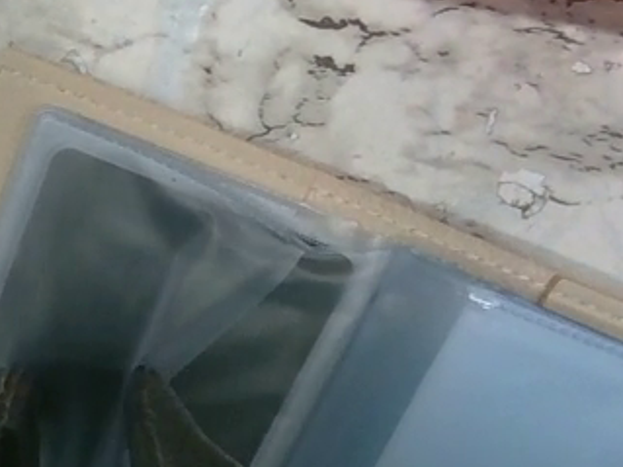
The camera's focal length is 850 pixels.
How much distance separates the camera from the point at (473, 149)? [metres] Round it.
Its depth is about 0.15 m.
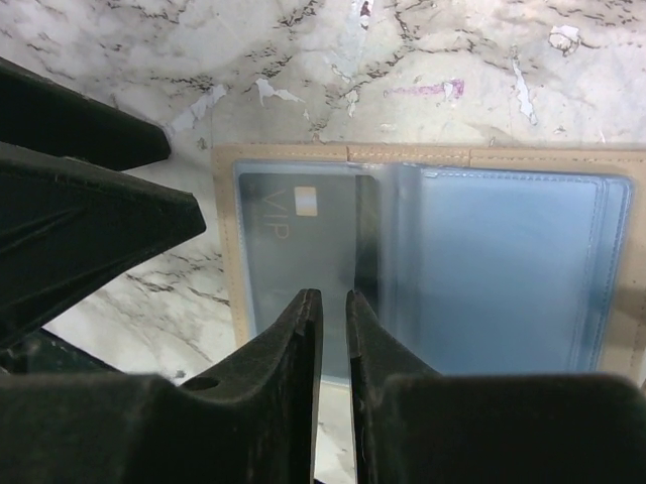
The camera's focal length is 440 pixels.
How much distance separates the camera from the point at (27, 356)? [metres] Round it.
Its depth is about 0.29 m.
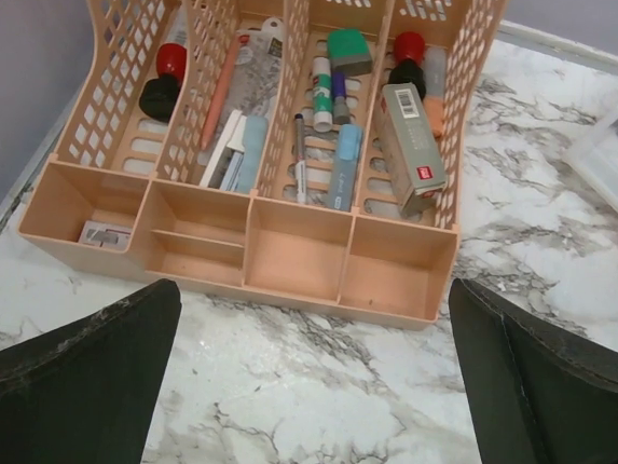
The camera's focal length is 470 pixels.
How much distance separates the camera from the orange organizer at (297, 259)? [metres] Round it.
Its depth is about 0.41 m.
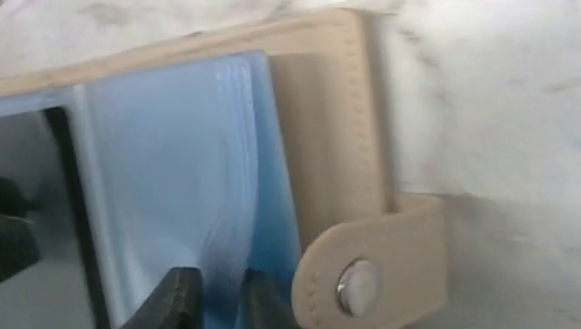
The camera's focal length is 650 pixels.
How much distance separates the camera from the point at (375, 299)? [metres] Round it.
Its depth is about 0.12 m.
